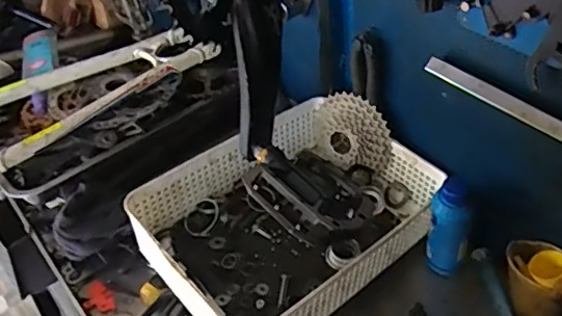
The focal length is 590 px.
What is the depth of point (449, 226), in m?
0.680
